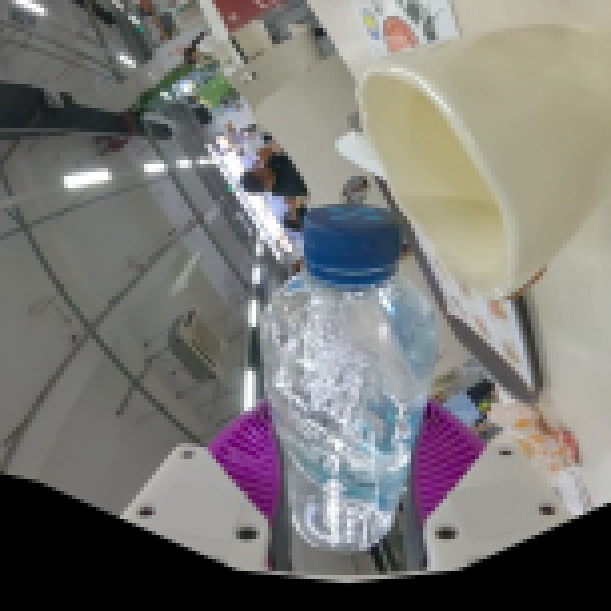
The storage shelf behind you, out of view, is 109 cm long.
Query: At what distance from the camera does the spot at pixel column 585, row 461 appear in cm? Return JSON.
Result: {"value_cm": 31.4}
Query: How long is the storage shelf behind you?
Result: 109 cm
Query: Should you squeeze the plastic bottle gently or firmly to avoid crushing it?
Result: Gently
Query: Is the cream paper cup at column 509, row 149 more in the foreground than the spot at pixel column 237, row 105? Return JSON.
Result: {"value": true}
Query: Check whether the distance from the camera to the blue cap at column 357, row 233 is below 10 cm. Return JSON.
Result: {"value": true}
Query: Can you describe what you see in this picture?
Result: A gripper with purple fingers holds a clear plastic bottle near a cream-coloured cup in a large indoor space with people in the background.
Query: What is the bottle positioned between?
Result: It is between the two purple fingers of your gripper.
